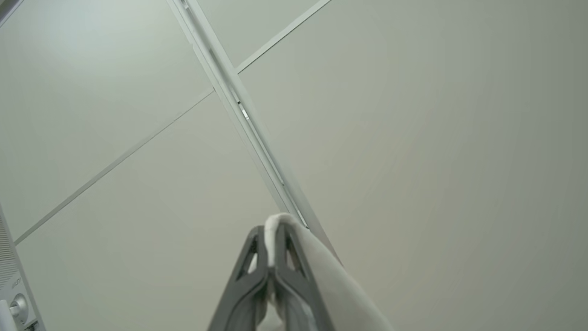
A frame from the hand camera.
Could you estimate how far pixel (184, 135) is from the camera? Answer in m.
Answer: 0.808 m.
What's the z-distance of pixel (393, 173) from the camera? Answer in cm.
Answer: 70.7 cm.
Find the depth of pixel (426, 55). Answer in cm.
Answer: 72.8 cm.
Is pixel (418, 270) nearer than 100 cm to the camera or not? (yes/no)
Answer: Yes.
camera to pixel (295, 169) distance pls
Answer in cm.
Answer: 76.7 cm.
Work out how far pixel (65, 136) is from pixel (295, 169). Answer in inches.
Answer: 29.2 in.
